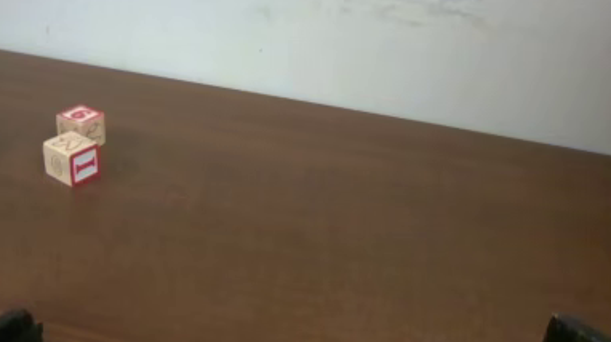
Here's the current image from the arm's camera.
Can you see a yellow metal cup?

No.

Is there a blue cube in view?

No.

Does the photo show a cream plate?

No.

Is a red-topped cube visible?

Yes.

